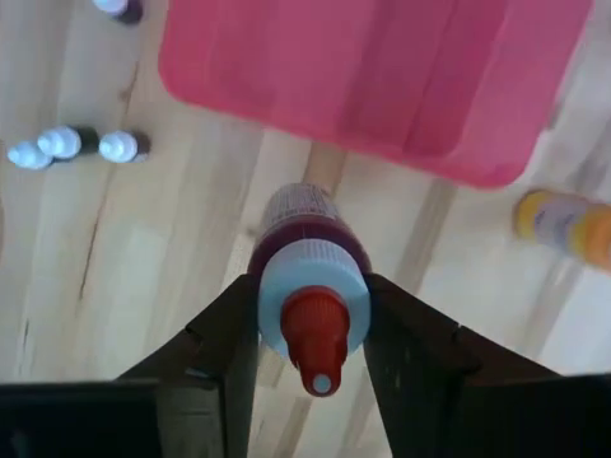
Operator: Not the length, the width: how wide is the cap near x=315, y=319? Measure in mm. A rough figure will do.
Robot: In reality, the cap near x=315, y=319 is 12 millimeters wide.
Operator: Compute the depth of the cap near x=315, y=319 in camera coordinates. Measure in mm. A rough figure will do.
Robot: The cap near x=315, y=319 is at a depth of 83 millimeters.
